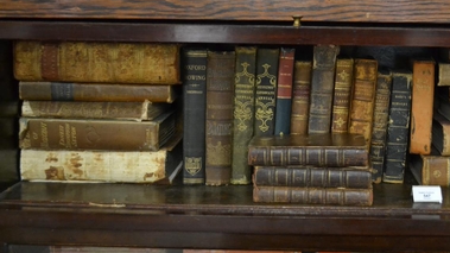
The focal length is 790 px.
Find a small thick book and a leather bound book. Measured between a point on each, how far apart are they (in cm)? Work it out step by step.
Small thick book: pixel (310, 150), depth ~ 104.9 cm
Leather bound book: pixel (242, 113), depth ~ 110.7 cm
Offset across the image ~ 10.5 cm
Depth offset = 110.7 - 104.9 = 5.8 cm
Straight-line distance = sqrt(offset across the image**2 + depth offset**2) = sqrt(10.5**2 + 5.8**2) = 12.0 cm
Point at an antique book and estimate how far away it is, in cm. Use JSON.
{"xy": [97, 62], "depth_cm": 108.1}
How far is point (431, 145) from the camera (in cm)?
114.6
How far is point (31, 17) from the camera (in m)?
1.000
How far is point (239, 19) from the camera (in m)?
0.991
